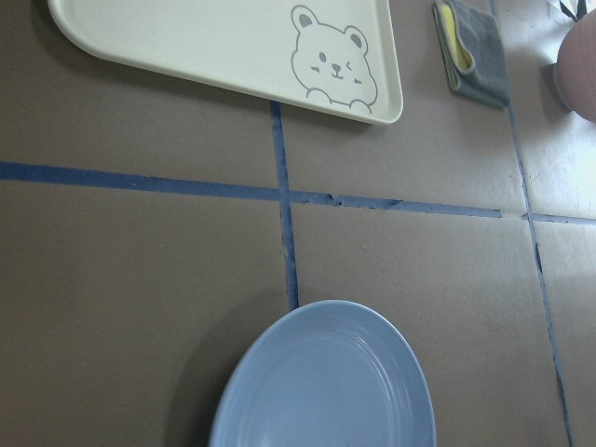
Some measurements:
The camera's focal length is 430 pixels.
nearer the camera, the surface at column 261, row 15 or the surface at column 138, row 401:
surface at column 138, row 401
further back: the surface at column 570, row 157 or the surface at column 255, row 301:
surface at column 570, row 157
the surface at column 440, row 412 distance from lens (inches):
16
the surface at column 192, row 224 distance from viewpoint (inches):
11
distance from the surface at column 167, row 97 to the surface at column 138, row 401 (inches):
8
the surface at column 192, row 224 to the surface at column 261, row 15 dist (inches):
7
